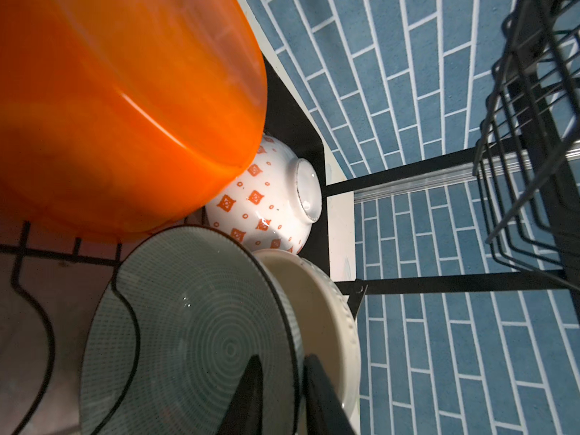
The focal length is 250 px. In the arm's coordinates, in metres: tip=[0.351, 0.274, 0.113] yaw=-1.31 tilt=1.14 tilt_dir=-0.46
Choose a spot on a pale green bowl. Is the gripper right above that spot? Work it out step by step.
Pale green bowl: at (190, 339)
Spot straight below the gripper: (177, 351)
Gap right in the picture ≈ 0.005 m
Gap up in the picture ≈ 0.006 m
Picture right, in the arm's axes = (cos(yaw), sin(yaw)) = (cos(-1.31), sin(-1.31)) = (0.258, -0.966)
Picture up, in the arm's axes = (-sin(yaw), cos(yaw)) = (0.966, 0.258)
Move = gap right · picture right + gap up · picture up = 0.005 · (0.258, -0.966) + 0.006 · (0.966, 0.258) = (0.007, -0.003) m
Goal = tip + move = (0.351, 0.274) + (0.007, -0.003) = (0.358, 0.271) m
Length of the move = √(0.007² + (-0.003)²) = 0.008 m
Lined up (within 0.02 m)? 0.008 < 0.02, so yes
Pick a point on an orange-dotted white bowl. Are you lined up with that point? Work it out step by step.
Orange-dotted white bowl: at (262, 203)
Spot straight below the gripper: (177, 351)
Gap right in the picture ≈ 0.039 m
Gap up in the picture ≈ 0.086 m
Picture right, in the arm's axes = (cos(yaw), sin(yaw)) = (cos(-1.31), sin(-1.31)) = (0.258, -0.966)
Picture up, in the arm's axes = (-sin(yaw), cos(yaw)) = (0.966, 0.258)
Move = gap right · picture right + gap up · picture up = 0.039 · (0.258, -0.966) + 0.086 · (0.966, 0.258) = (0.093, -0.015) m
Goal = tip + move = (0.351, 0.274) + (0.093, -0.015) = (0.444, 0.259) m
Length of the move = √(0.093² + (-0.015)²) = 0.094 m
Lined up (within 0.02 m)? 0.094 ≥ 0.02, so no
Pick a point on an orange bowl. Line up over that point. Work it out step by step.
Orange bowl: at (77, 113)
Spot straight below the gripper: (177, 351)
Gap right in the picture ≈ -0.072 m
Gap up in the picture ≈ 0.064 m
Picture right, in the arm's axes = (cos(yaw), sin(yaw)) = (cos(-1.31), sin(-1.31)) = (0.258, -0.966)
Picture up, in the arm's axes = (-sin(yaw), cos(yaw)) = (0.966, 0.258)
Move = gap right · picture right + gap up · picture up = -0.072 · (0.258, -0.966) + 0.064 · (0.966, 0.258) = (0.043, 0.086) m
Goal = tip + move = (0.351, 0.274) + (0.043, 0.086) = (0.394, 0.360) m
Length of the move = √(0.043² + 0.086²) = 0.096 m
Lined up to begin with (within 0.02 m)? 0.096 ≥ 0.02, so no
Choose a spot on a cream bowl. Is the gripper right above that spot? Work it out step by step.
Cream bowl: at (318, 319)
Spot straight below the gripper: (177, 351)
Gap right in the picture ≈ 0.035 m
Gap up in the picture ≈ 0.015 m
Picture right, in the arm's axes = (cos(yaw), sin(yaw)) = (cos(-1.31), sin(-1.31)) = (0.258, -0.966)
Picture up, in the arm's axes = (-sin(yaw), cos(yaw)) = (0.966, 0.258)
Move = gap right · picture right + gap up · picture up = 0.035 · (0.258, -0.966) + 0.015 · (0.966, 0.258) = (0.024, -0.030) m
Goal = tip + move = (0.351, 0.274) + (0.024, -0.030) = (0.375, 0.244) m
Length of the move = √(0.024² + (-0.030)²) = 0.038 m
Lined up (within 0.02 m)? 0.038 ≥ 0.02, so no
